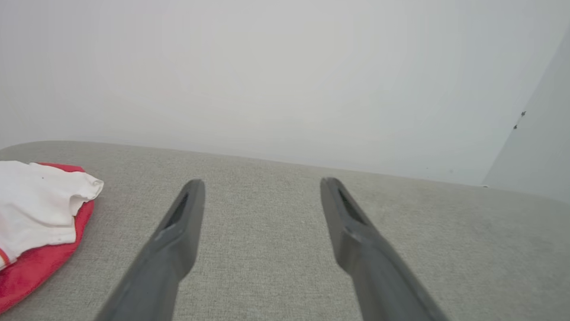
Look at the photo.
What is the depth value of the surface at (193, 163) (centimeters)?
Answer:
42.7
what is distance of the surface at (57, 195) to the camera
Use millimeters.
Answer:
242
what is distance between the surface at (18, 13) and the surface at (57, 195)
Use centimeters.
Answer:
45.0
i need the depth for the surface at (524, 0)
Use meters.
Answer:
0.595
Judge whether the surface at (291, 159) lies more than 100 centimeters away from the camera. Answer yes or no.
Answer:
no
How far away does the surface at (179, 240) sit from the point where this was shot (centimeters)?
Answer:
7.7
